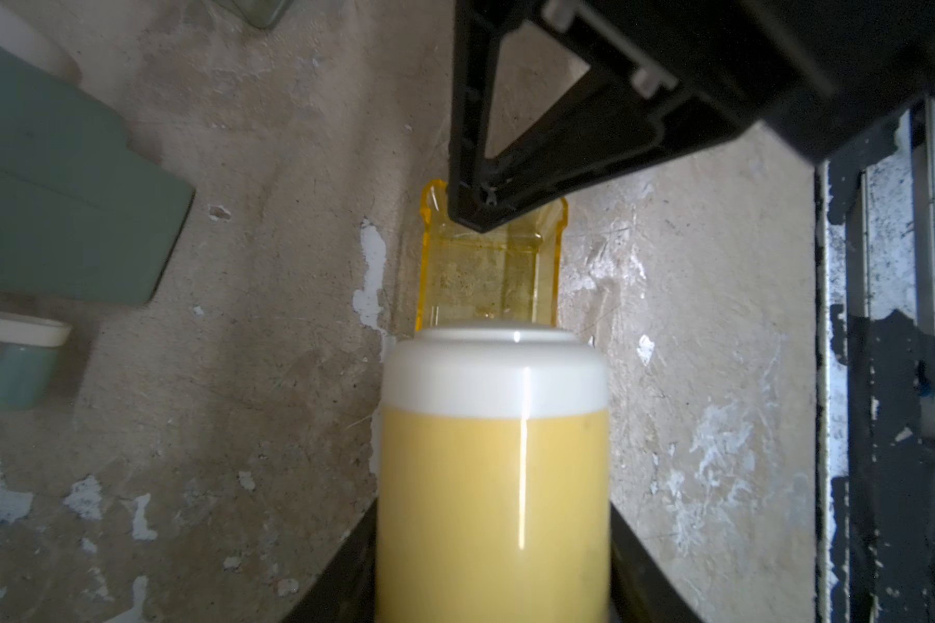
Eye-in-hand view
TCP vertical move in camera frame for the yellow pencil sharpener at pixel (493,458) - Up.
